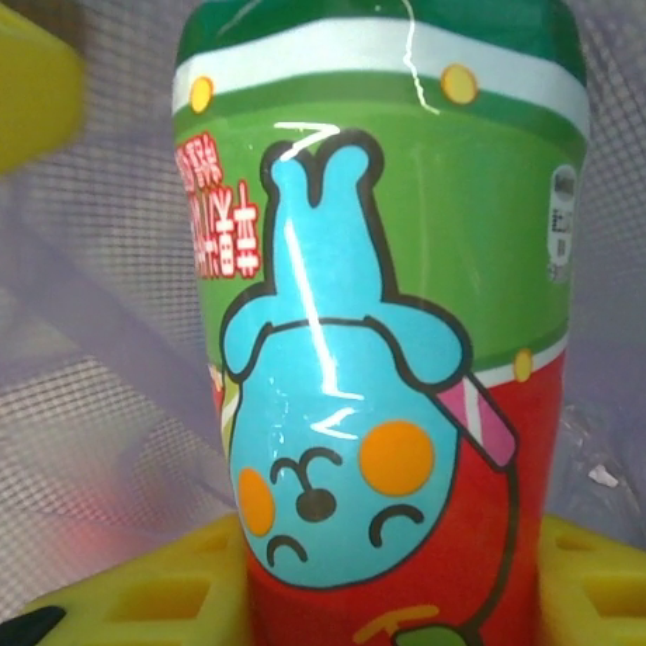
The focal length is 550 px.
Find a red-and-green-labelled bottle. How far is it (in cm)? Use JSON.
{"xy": [379, 155], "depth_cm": 5.8}
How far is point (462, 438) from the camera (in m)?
0.063
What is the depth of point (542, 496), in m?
0.073
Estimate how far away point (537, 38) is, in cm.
6.1
